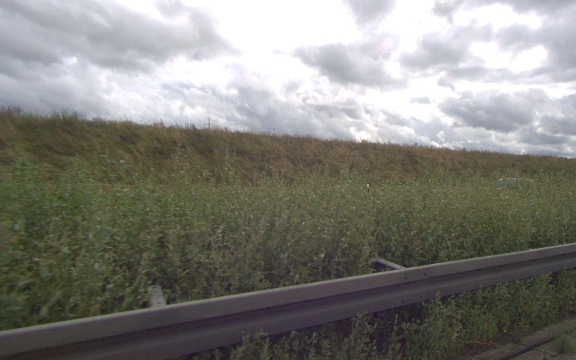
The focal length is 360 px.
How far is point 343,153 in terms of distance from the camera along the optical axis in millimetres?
32121

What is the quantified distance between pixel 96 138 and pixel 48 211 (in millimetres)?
23093

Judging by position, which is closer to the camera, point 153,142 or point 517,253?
point 517,253

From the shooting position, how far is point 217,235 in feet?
8.03

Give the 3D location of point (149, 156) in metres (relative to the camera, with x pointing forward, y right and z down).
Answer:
(22.84, -8.72, -1.40)

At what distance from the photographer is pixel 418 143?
4069 centimetres

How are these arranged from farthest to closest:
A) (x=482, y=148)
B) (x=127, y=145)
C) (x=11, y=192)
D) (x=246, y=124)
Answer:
1. (x=482, y=148)
2. (x=246, y=124)
3. (x=127, y=145)
4. (x=11, y=192)

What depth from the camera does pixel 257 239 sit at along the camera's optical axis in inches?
110

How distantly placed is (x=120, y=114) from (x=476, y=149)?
41.8 metres

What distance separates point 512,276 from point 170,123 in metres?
25.8

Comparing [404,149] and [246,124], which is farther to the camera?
[404,149]

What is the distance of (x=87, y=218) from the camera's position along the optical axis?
2280 millimetres

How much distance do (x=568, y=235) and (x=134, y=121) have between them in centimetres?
2569

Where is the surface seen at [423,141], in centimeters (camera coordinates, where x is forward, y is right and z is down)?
(4052, 1532, -414)

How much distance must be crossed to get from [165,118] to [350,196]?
14793mm

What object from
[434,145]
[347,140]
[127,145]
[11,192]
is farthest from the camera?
[434,145]

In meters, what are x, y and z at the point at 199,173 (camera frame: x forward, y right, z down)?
(23.12, -5.63, -0.39)

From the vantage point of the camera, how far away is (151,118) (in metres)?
26.1

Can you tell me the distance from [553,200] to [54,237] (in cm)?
554

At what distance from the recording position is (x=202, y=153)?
81.8 feet

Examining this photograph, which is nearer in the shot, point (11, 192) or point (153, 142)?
point (11, 192)

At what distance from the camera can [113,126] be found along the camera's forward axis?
2420 centimetres

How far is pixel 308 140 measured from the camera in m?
31.8
